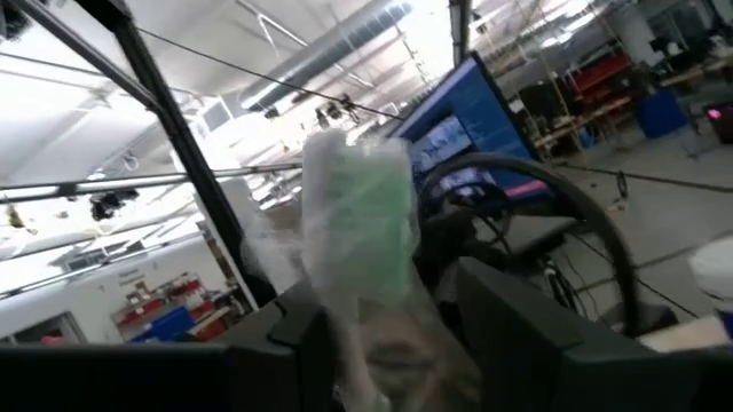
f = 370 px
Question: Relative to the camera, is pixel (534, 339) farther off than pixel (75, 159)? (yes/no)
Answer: No

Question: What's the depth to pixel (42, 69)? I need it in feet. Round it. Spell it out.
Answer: Eight feet

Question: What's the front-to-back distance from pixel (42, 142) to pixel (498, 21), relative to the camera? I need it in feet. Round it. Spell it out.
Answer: Six feet

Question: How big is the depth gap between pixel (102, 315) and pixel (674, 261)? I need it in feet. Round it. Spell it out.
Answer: Eight feet

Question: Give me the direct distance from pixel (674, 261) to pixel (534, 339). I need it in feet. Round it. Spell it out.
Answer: Eleven feet

